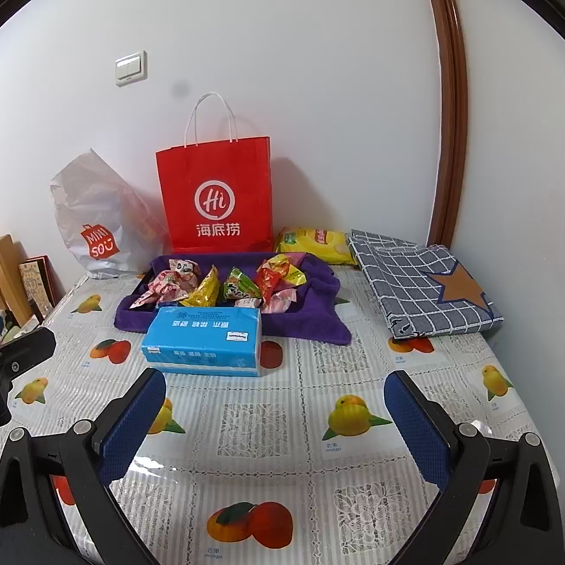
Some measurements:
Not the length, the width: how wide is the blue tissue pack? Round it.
9 cm

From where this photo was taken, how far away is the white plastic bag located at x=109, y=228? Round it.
48 cm

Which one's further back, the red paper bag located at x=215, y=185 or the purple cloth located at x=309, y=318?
the red paper bag

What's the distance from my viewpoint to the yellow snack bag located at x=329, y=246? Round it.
58 cm

